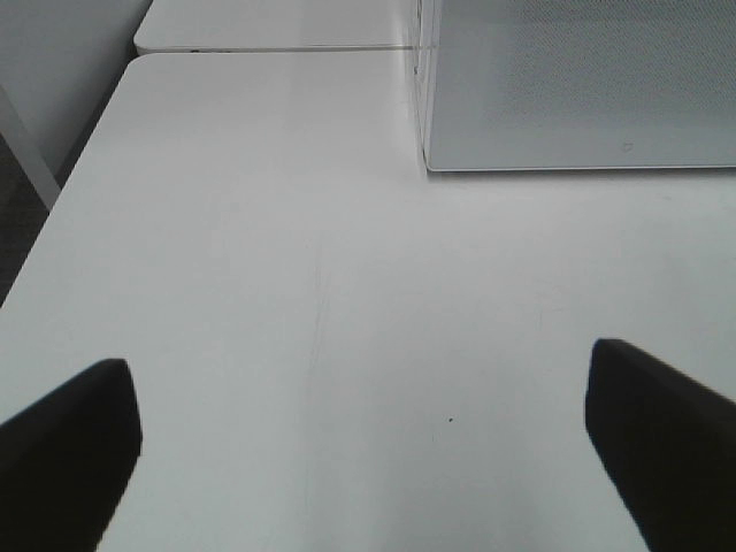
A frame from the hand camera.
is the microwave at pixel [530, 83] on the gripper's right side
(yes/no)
yes
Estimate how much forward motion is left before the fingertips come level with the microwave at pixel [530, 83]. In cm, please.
approximately 37.6 cm
